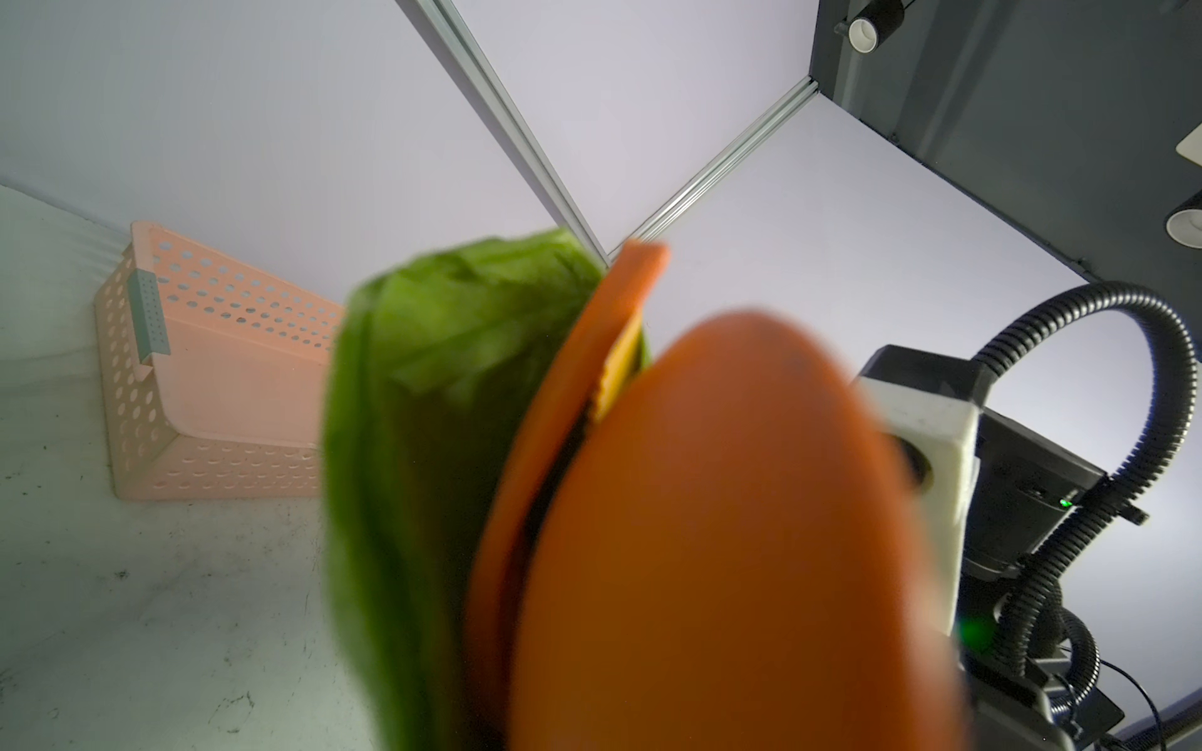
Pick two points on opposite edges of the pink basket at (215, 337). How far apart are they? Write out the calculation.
Actual size ≈ 21.3 cm
Edge pixels: (194, 497), (225, 256)
Apparent size = √((225 − 194)² + (497 − 256)²) = 243 px
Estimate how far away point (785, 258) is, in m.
0.821
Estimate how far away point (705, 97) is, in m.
0.741
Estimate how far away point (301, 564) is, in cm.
36.8
